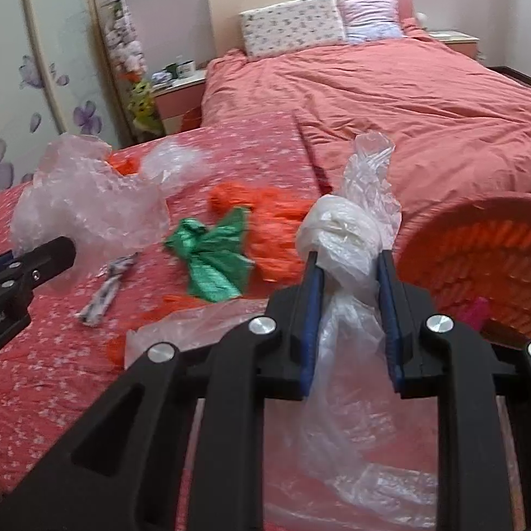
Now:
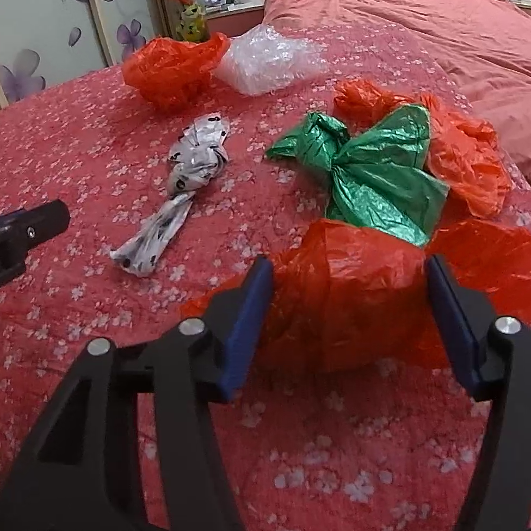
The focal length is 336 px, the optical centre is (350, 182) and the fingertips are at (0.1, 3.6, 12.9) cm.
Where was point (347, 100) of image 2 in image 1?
[215, 201]
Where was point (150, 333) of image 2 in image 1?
[100, 358]
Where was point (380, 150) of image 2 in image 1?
[217, 242]
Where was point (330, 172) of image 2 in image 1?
[188, 259]
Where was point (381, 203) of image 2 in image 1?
[215, 276]
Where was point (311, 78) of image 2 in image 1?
[200, 181]
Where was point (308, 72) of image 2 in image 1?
[197, 177]
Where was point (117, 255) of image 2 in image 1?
[79, 315]
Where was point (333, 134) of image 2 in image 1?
[195, 231]
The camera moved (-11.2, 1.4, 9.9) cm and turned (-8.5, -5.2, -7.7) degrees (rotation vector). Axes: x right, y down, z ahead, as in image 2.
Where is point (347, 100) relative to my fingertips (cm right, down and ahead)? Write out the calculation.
Match in image 1: (215, 201)
Lens distortion: too large to triangulate
Depth ~ 25.6 cm
Right of the camera ~ -0.2 cm
Down from the camera ~ -6.4 cm
Offset = (right, down, depth) - fingertips = (-0.2, -6.4, 25.6) - (0.1, 3.6, 12.9) = (-0.3, -10.0, 12.7) cm
If I closed now, would that point be between the fingertips? no
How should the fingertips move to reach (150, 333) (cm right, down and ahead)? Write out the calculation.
Match in image 1: (100, 358)
Lens distortion: too large to triangulate
Depth ~ 13.4 cm
Right of the camera ~ -10.0 cm
Down from the camera ~ 7.6 cm
Offset = (right, down, depth) - fingertips = (-10.0, 7.6, 13.4) - (0.1, 3.6, 12.9) = (-10.1, 4.0, 0.5) cm
If I closed now, would that point be between the fingertips? no
